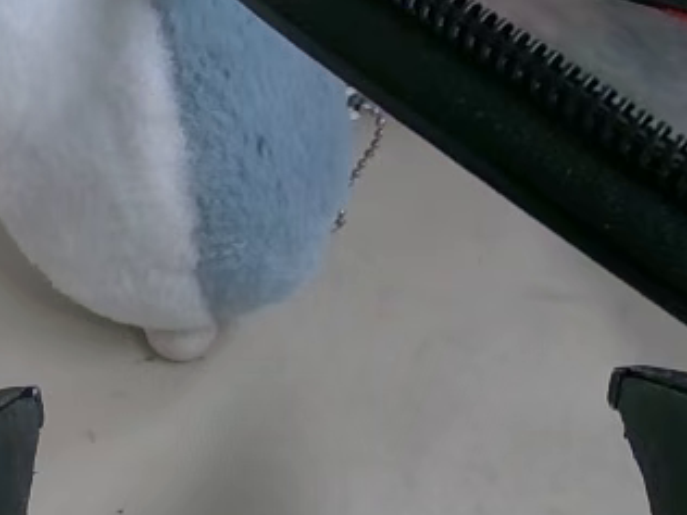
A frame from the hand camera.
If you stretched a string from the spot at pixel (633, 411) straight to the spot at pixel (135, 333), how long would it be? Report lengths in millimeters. 90 mm.
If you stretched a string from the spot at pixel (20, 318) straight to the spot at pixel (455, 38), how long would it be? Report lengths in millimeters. 107 mm.
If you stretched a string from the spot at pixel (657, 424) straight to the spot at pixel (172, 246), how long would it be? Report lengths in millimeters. 68 mm.
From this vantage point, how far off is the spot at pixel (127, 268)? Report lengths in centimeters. 12.7 cm.
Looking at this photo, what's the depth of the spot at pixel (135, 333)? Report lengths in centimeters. 15.7 cm.
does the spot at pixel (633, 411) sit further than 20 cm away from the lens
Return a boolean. False
